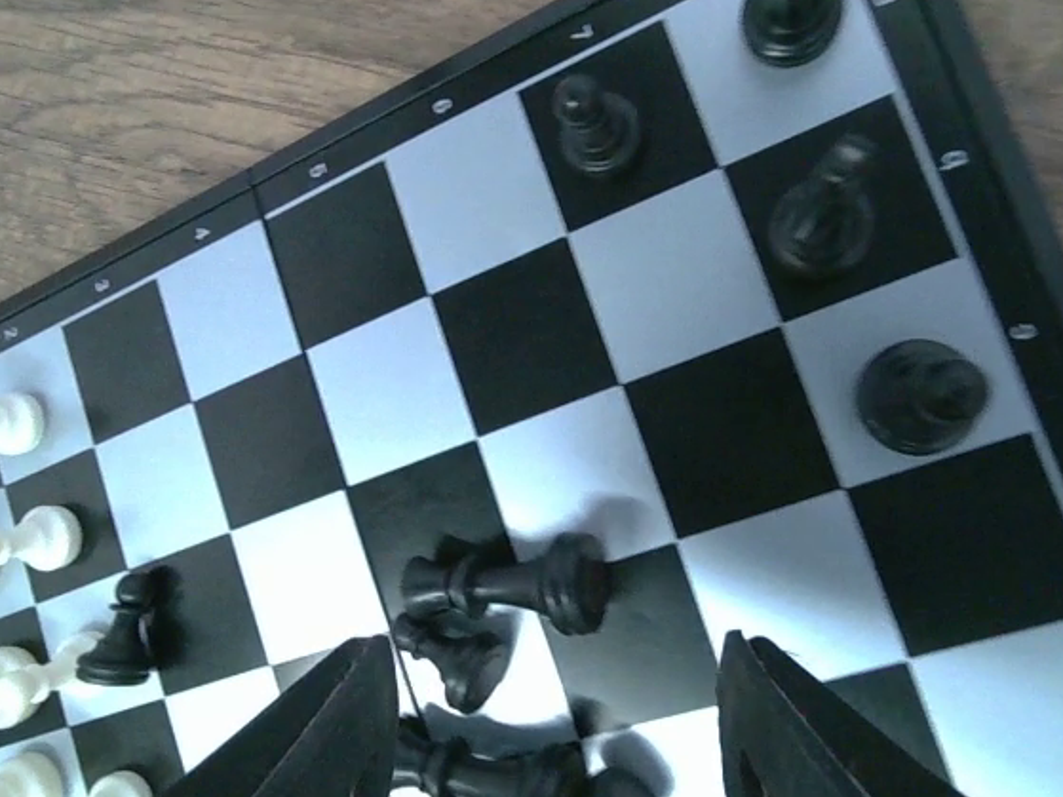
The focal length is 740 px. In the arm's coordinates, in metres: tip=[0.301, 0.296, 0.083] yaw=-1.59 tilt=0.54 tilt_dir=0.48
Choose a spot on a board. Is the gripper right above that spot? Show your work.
Board: pixel (405, 337)
Spot straight below the gripper: (627, 599)
Gap right in the picture ≈ -0.047 m
Gap up in the picture ≈ 0.052 m
Picture right, in the arm's axes = (cos(yaw), sin(yaw)) = (cos(-1.59), sin(-1.59)) = (-0.019, -1.000)
Picture up, in the arm's axes = (-sin(yaw), cos(yaw)) = (1.000, -0.019)
Move = gap right * picture right + gap up * picture up = -0.047 * (-0.019, -1.000) + 0.052 * (1.000, -0.019) = (0.053, 0.046) m
Target = tip + move = (0.301, 0.296) + (0.053, 0.046) = (0.354, 0.342) m
Distance to move = sqrt(0.053^2 + 0.046^2) = 0.070 m
Lined up (within 0.02 m)? 0.070 >= 0.02, so no
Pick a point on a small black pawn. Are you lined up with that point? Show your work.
Small black pawn: pixel (561, 584)
Spot straight below the gripper: (627, 599)
Gap right in the picture ≈ -0.009 m
Gap up in the picture ≈ 0.005 m
Picture right, in the arm's axes = (cos(yaw), sin(yaw)) = (cos(-1.59), sin(-1.59)) = (-0.019, -1.000)
Picture up, in the arm's axes = (-sin(yaw), cos(yaw)) = (1.000, -0.019)
Move = gap right * picture right + gap up * picture up = -0.009 * (-0.019, -1.000) + 0.005 * (1.000, -0.019) = (0.005, 0.009) m
Target = tip + move = (0.301, 0.296) + (0.005, 0.009) = (0.306, 0.305) m
Distance to move = sqrt(0.005^2 + 0.009^2) = 0.010 m
Lined up (within 0.02 m)? 0.010 < 0.02, so yes
